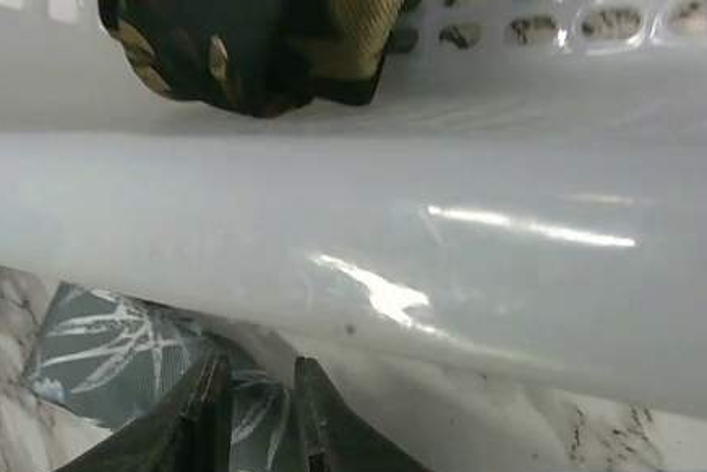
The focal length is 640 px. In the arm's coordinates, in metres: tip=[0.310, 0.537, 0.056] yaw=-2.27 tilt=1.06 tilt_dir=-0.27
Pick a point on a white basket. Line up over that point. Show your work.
White basket: at (561, 208)
Going straight down, the gripper lands at: (334, 364)
Gap right in the picture ~ 0.086 m
Gap up in the picture ~ 0.019 m
Picture right, in the arm's axes = (cos(yaw), sin(yaw)) = (cos(-2.27), sin(-2.27)) = (-0.644, -0.765)
Picture up, in the arm's axes = (-sin(yaw), cos(yaw)) = (0.765, -0.644)
Move = gap right * picture right + gap up * picture up = 0.086 * (-0.644, -0.765) + 0.019 * (0.765, -0.644) = (-0.041, -0.078) m
New position = tip + move = (0.310, 0.537) + (-0.041, -0.078) = (0.269, 0.459) m
Length of the move = sqrt((-0.041)**2 + (-0.078)**2) = 0.088 m
Lined up already (within 0.02 m)? 0.088 >= 0.02, so no
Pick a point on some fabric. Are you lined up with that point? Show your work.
Fabric: at (252, 5)
Going straight down, the gripper lands at: (334, 364)
Gap right in the picture ~ 0.034 m (as if seen from straight overhead; perspective puts the point's pixel left of the landing spot)
Gap up in the picture ~ 0.062 m
Picture right, in the arm's axes = (cos(yaw), sin(yaw)) = (cos(-2.27), sin(-2.27)) = (-0.644, -0.765)
Picture up, in the arm's axes = (-sin(yaw), cos(yaw)) = (0.765, -0.644)
Move = gap right * picture right + gap up * picture up = 0.034 * (-0.644, -0.765) + 0.062 * (0.765, -0.644) = (0.026, -0.066) m
New position = tip + move = (0.310, 0.537) + (0.026, -0.066) = (0.336, 0.471) m
Length of the move = sqrt(0.026**2 + (-0.066)**2) = 0.071 m
Lined up (within 0.02 m)? 0.071 >= 0.02, so no
